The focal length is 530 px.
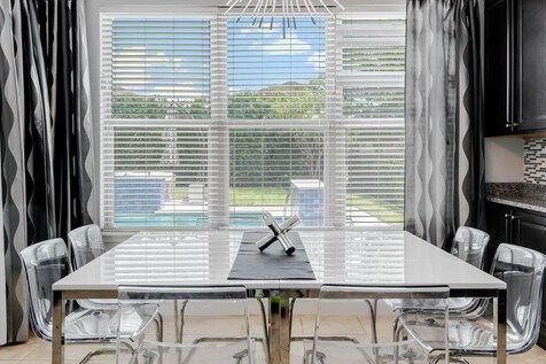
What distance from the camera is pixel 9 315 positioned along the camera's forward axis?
3.42m

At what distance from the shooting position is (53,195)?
12.3 ft

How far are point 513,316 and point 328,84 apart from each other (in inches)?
91.5

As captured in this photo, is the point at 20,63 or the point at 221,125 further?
the point at 221,125

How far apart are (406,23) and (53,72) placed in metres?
2.63

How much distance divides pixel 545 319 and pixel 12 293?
3.36 metres

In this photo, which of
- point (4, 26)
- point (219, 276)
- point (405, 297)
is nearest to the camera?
point (405, 297)

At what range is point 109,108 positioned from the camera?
13.6 ft

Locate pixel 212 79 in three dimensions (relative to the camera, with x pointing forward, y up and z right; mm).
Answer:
(4110, 798, -471)

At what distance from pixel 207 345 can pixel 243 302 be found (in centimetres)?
26

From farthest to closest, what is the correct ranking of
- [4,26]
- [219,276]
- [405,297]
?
1. [4,26]
2. [219,276]
3. [405,297]

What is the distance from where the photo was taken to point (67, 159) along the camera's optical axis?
3.86 m

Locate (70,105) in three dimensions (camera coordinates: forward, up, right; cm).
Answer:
(388, 57, -150)

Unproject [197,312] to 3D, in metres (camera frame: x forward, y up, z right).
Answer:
(1.81, -0.44, -0.25)

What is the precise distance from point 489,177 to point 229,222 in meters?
2.07

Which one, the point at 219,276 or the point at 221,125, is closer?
the point at 219,276

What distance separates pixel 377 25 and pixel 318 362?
293 cm

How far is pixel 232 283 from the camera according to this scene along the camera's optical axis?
2051 millimetres

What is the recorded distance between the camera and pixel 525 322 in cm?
227

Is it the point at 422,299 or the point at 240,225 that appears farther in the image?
the point at 240,225

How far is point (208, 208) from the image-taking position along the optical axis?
4.18m

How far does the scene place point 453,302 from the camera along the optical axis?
8.95 ft

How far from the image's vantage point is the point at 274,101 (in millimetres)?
4135
